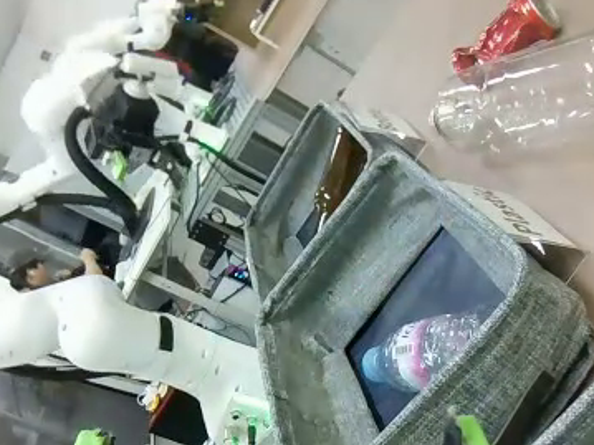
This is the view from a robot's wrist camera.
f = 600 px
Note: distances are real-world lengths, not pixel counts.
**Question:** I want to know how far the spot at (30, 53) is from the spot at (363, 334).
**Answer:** They're about 516.2 cm apart.

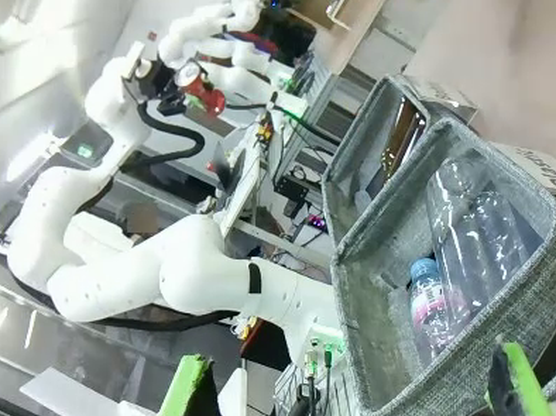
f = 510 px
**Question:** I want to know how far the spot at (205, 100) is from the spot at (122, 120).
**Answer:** They're about 22.2 cm apart.

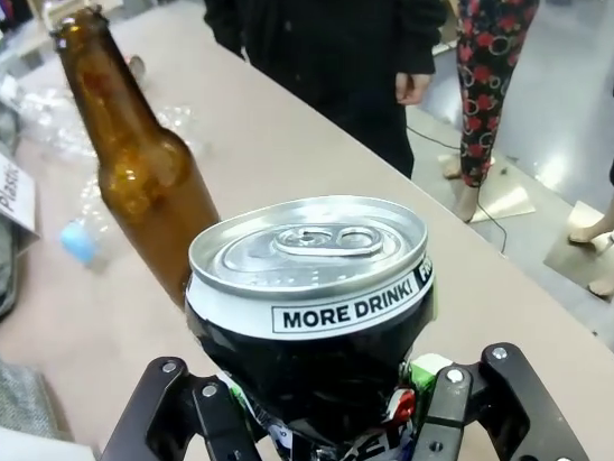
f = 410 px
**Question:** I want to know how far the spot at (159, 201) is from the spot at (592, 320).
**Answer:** They're about 134.0 cm apart.

